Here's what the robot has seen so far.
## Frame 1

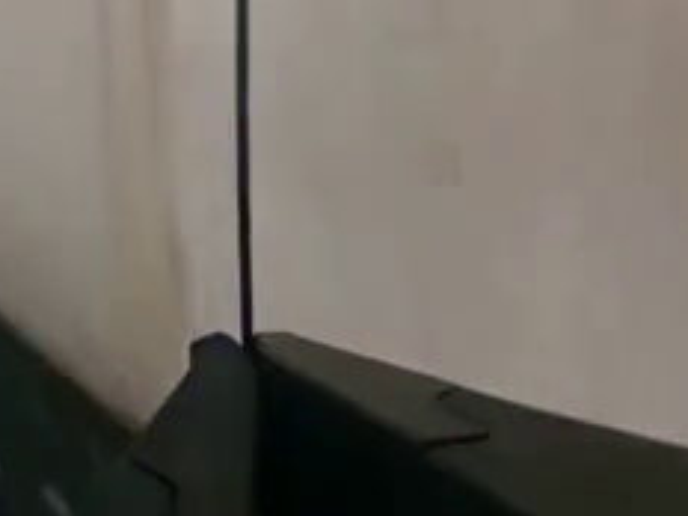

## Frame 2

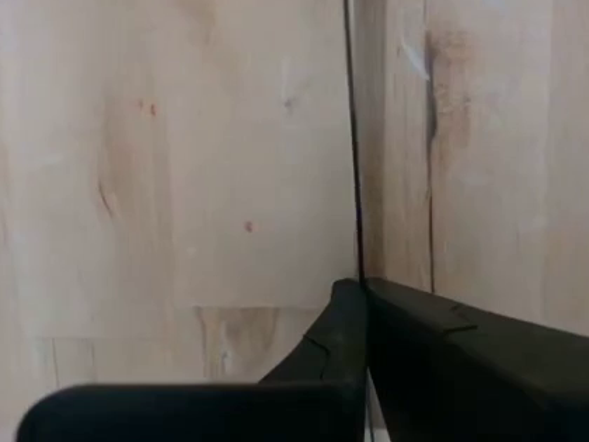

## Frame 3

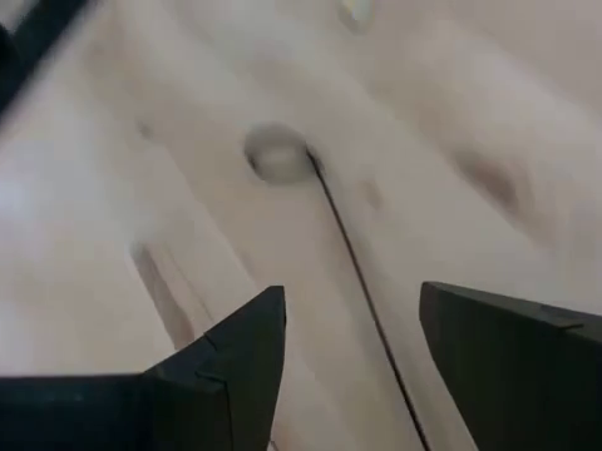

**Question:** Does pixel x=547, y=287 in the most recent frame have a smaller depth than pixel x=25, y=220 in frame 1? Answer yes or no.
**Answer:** yes

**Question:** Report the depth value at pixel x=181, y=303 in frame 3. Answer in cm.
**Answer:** 16.8 centimetres

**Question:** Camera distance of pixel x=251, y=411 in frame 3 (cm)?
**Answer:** 7.1 centimetres

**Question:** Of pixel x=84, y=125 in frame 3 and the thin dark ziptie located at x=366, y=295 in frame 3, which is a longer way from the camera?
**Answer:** pixel x=84, y=125 in frame 3

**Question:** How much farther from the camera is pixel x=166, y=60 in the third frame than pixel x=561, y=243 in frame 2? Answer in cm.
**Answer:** 12.2 centimetres

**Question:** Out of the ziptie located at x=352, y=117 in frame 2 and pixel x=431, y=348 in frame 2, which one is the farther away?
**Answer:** the ziptie located at x=352, y=117 in frame 2

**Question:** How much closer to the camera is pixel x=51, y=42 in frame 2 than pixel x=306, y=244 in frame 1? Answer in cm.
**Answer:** 3.5 centimetres

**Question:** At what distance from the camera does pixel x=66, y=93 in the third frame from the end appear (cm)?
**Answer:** 14.5 centimetres

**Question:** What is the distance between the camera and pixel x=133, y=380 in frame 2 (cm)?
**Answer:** 12.0 centimetres

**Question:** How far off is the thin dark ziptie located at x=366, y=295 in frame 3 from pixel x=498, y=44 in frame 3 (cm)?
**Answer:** 10.6 centimetres

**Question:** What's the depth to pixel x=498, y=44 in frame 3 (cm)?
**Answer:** 14.9 centimetres

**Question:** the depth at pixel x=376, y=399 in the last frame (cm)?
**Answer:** 12.7 centimetres

